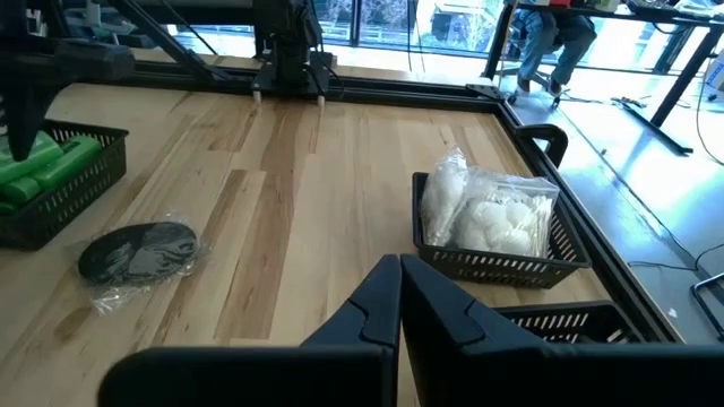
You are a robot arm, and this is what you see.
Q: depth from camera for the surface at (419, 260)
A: Approximately 10.0 cm.
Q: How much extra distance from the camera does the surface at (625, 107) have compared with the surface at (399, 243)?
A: Approximately 266.0 cm.
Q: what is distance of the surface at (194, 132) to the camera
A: Approximately 51.9 cm.
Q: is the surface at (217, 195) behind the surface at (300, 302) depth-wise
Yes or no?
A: Yes.
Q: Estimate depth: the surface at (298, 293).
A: Approximately 32.8 cm.
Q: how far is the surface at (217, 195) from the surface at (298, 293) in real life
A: Approximately 17.0 cm.
